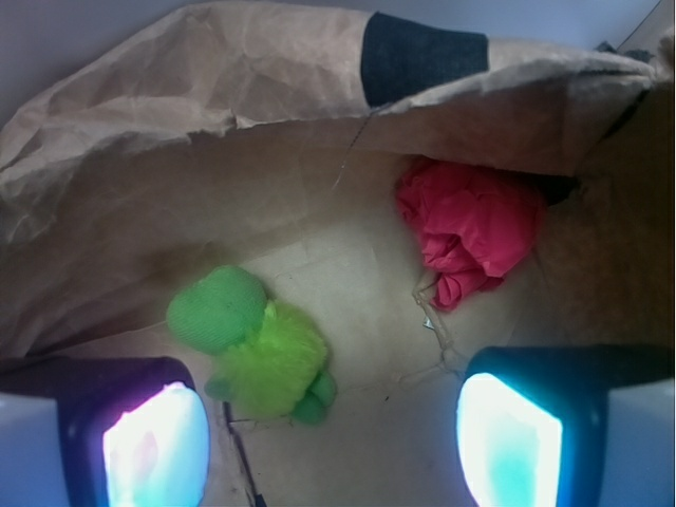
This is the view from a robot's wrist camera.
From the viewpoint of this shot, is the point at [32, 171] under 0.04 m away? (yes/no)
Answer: no
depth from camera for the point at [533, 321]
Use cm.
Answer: Depth: 15.2 cm.
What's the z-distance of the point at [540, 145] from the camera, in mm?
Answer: I'd say 82 mm.
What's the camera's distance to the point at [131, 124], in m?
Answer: Depth: 0.076 m.
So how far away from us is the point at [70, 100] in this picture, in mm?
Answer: About 70 mm from the camera.
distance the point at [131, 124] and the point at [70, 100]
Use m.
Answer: The distance is about 0.013 m.
